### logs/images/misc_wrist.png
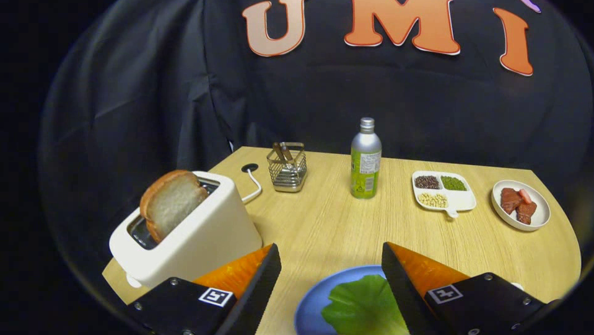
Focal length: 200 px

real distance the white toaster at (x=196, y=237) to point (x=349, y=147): 632 mm.
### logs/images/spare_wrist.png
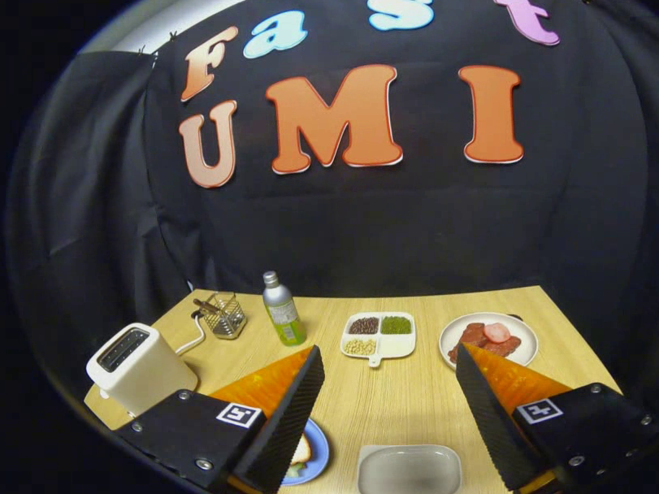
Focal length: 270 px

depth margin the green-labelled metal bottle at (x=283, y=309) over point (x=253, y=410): 430 mm.
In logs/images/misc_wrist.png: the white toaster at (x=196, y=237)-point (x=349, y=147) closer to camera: The white toaster at (x=196, y=237).
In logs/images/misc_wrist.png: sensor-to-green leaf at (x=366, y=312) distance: 184 mm.
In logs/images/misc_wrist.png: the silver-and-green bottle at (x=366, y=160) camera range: 372 mm.
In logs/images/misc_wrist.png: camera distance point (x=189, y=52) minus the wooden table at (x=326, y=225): 292 mm.
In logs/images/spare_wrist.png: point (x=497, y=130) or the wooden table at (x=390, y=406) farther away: Point (x=497, y=130).
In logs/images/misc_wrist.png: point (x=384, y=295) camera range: 200 mm.
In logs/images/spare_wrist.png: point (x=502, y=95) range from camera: 433 mm.
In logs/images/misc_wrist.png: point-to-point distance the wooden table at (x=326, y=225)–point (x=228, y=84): 815 mm.
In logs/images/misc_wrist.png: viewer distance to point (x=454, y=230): 285 mm.
